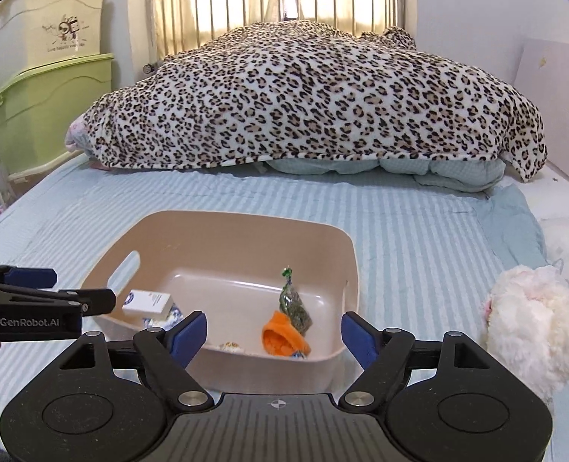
The camera is separated from the spot at pixel (349, 32) by 1456 mm.
Looking at the spot at pixel (277, 101) and the spot at pixel (146, 226), what sits nearer the lens is the spot at pixel (146, 226).
In camera coordinates, the spot at pixel (240, 357) has a depth of 200 mm.
The camera is separated from the spot at pixel (405, 358) by 73 mm.
From the camera's viewpoint, the farther of the spot at pixel (345, 435) and the spot at pixel (151, 243) is the spot at pixel (151, 243).
